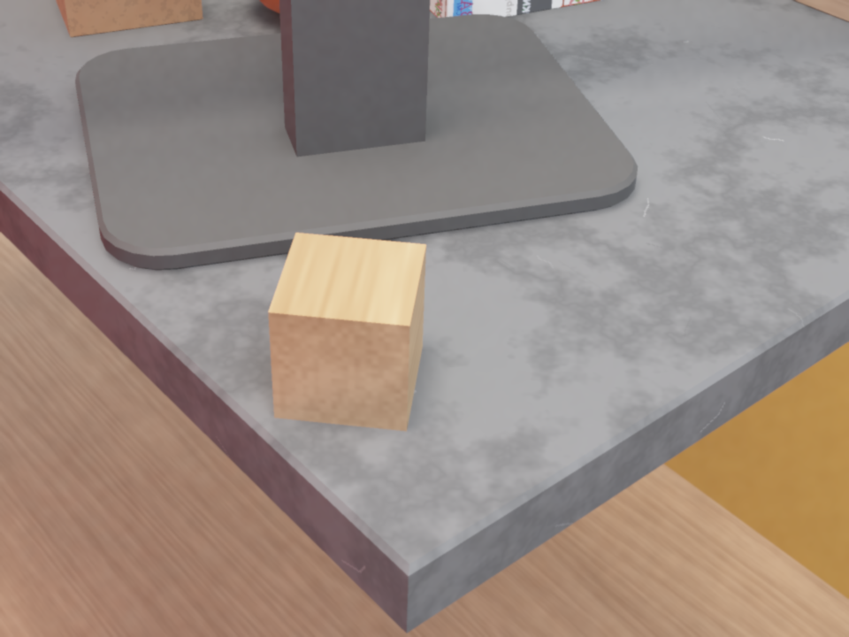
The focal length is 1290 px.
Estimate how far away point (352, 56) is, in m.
0.51
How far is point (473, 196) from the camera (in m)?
0.51
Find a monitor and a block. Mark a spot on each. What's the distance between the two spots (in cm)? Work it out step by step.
Monitor: pixel (338, 134), depth: about 52.9 cm
Block: pixel (348, 331), depth: about 39.4 cm
Difference in the image plane: about 8.0 cm
Depth difference = 52.9 - 39.4 = 13.5 cm
Straight-line distance = sqrt(difference in the image plane^2 + depth difference^2) = sqrt(8.0^2 + 13.5^2) = 15.7 cm
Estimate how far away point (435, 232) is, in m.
0.51
